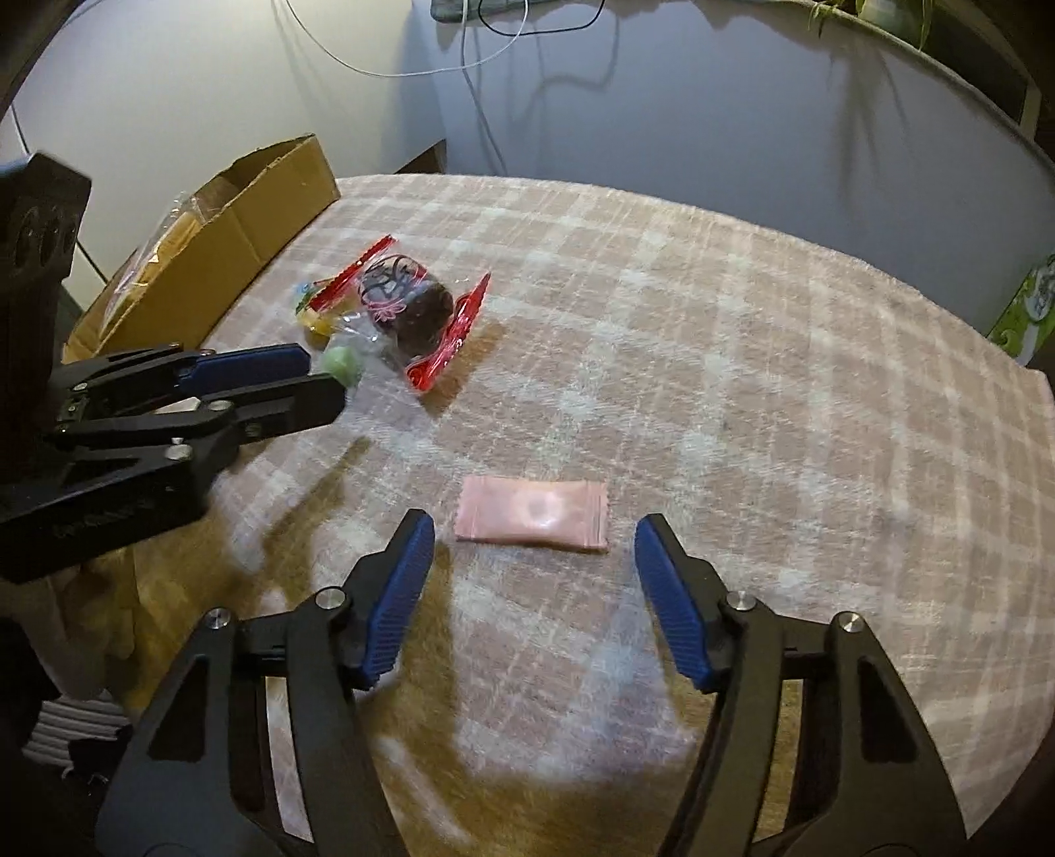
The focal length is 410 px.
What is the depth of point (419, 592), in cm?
9.8
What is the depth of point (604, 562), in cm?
11.9
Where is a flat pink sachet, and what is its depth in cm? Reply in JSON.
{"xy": [533, 520], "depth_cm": 12.4}
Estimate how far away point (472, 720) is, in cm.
9.5
